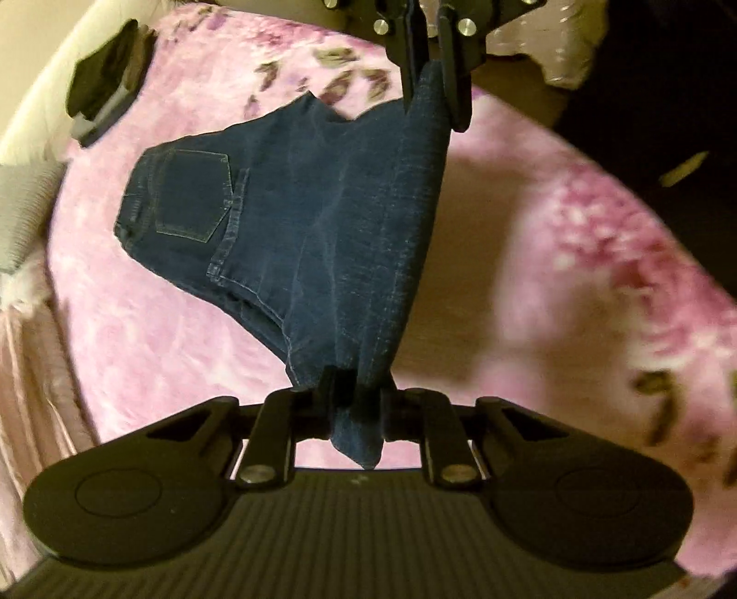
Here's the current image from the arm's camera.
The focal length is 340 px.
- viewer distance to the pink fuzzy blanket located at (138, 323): 445 mm.
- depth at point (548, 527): 43 mm.
